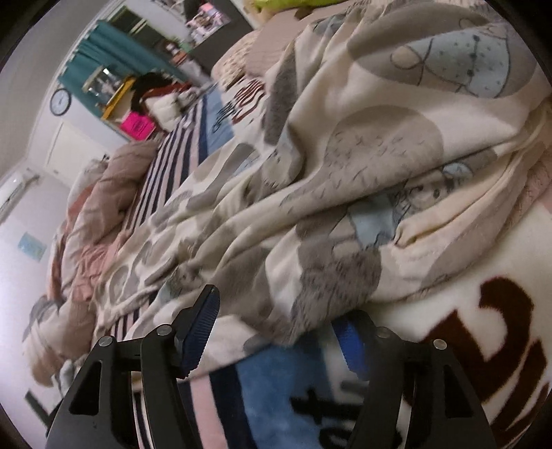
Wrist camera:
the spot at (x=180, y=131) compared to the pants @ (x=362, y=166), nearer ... The pants @ (x=362, y=166).
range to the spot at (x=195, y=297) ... 16.8 centimeters.
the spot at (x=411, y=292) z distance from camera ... 8.1 centimeters.
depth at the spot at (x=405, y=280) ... 8.1 centimeters.
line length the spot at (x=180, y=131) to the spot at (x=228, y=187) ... 81.7 centimeters.
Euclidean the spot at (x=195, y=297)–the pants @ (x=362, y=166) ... 15.8 centimeters.
